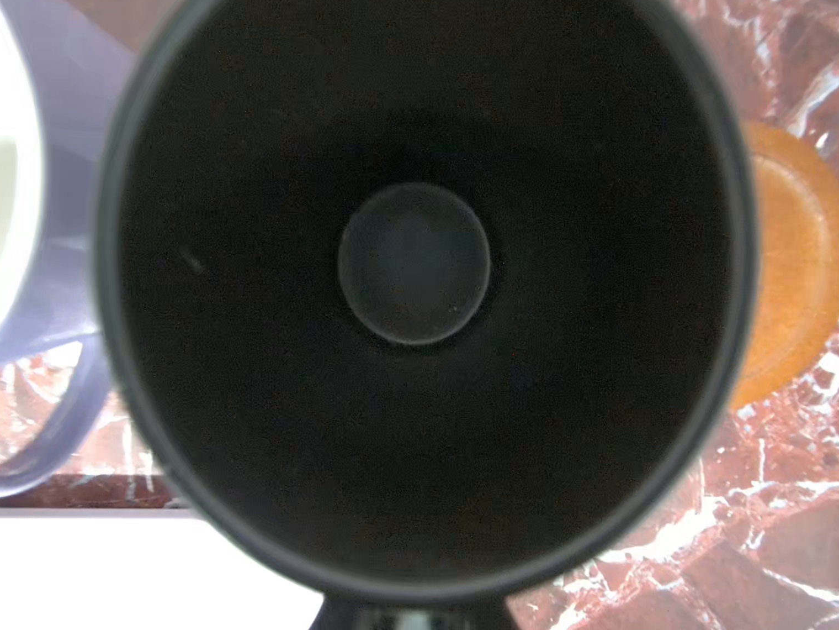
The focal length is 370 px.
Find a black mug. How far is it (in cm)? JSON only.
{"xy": [427, 241], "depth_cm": 14.5}
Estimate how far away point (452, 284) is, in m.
0.15
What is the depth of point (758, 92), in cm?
15.1
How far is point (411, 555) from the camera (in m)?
0.06
